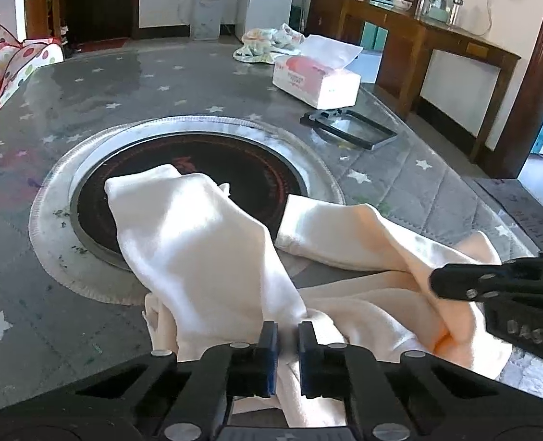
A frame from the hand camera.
sensor-to-point at column 38, row 14 distance (metres)	2.48
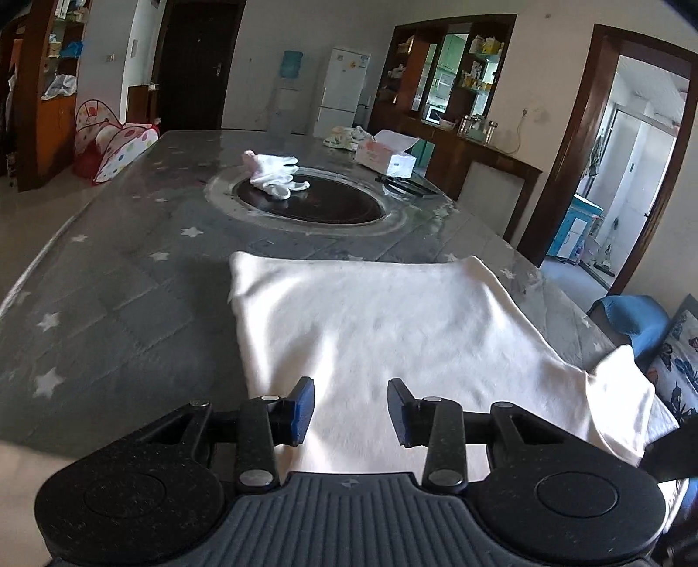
sensor-to-point at column 498, row 233 distance (metres)	2.26
